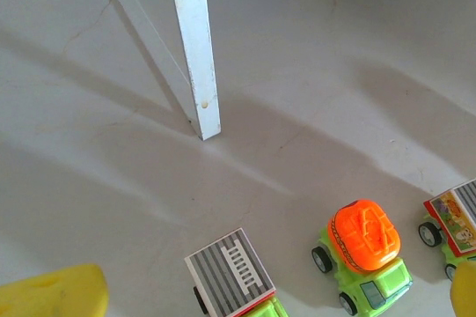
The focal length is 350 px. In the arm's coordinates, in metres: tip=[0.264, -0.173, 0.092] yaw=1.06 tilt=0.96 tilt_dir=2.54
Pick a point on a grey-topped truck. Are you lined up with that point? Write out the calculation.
Grey-topped truck: at (238, 294)
Going straight down, the gripper lands at: (263, 298)
Offset right in the picture ~ -0.009 m
Offset up in the picture ~ 0.002 m
Picture right, in the arm's axes = (cos(yaw), sin(yaw)) = (cos(1.06), sin(1.06)) = (0.489, 0.872)
Picture up, in the arm's axes = (-sin(yaw), cos(yaw)) = (-0.872, 0.489)
Move = offset right * picture right + offset up * picture up = -0.009 * (0.489, 0.872) + 0.002 * (-0.872, 0.489) = (-0.006, -0.007) m
Goal = tip + move = (0.264, -0.173) + (-0.006, -0.007) = (0.258, -0.180) m
Length of the move = sqrt((-0.006)**2 + (-0.007)**2) = 0.009 m
Lined up (within 0.02 m)? 0.009 < 0.02, so yes
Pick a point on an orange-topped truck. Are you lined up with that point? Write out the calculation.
Orange-topped truck: at (364, 259)
Going straight down, the gripper lands at: (263, 298)
Offset right in the picture ~ 0.042 m
Offset up in the picture ~ 0.017 m
Picture right, in the arm's axes = (cos(yaw), sin(yaw)) = (cos(1.06), sin(1.06)) = (0.489, 0.872)
Picture up, in the arm's axes = (-sin(yaw), cos(yaw)) = (-0.872, 0.489)
Move = offset right * picture right + offset up * picture up = 0.042 * (0.489, 0.872) + 0.017 * (-0.872, 0.489) = (0.006, 0.045) m
Goal = tip + move = (0.264, -0.173) + (0.006, 0.045) = (0.270, -0.128) m
Length of the move = sqrt(0.006**2 + 0.045**2) = 0.045 m
Lined up (within 0.02 m)? 0.045 >= 0.02, so no
